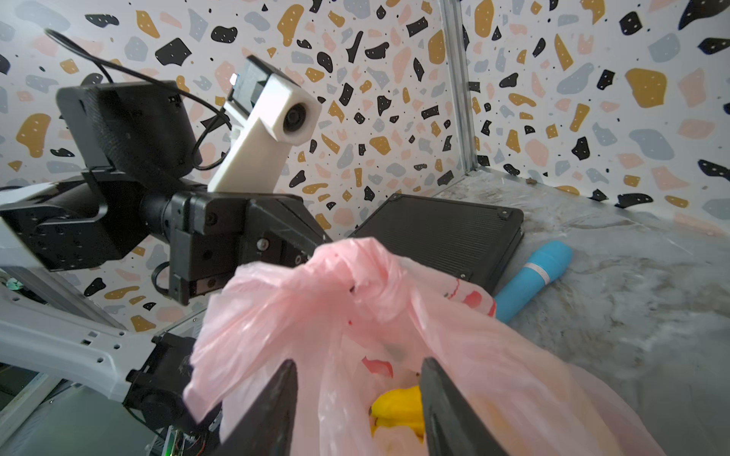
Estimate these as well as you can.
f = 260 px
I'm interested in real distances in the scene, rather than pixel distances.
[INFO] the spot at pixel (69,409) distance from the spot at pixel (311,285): 0.824 metres
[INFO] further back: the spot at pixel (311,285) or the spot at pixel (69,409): The spot at pixel (69,409)
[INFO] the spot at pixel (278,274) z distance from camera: 0.095 metres
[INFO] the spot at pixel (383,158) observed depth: 0.696 metres
